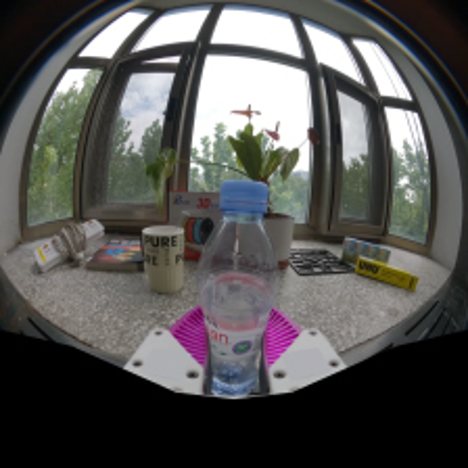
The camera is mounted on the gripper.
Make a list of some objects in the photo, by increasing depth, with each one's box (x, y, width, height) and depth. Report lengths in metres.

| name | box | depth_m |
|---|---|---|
| white power strip | [267, 330, 80, 65] | 0.071 |
| white mug | [142, 226, 42, 66] | 0.327 |
| potted plant | [146, 104, 174, 163] | 0.457 |
| book | [86, 238, 58, 34] | 0.466 |
| red and white box | [169, 192, 52, 67] | 0.531 |
| black plastic grid | [288, 249, 67, 27] | 0.584 |

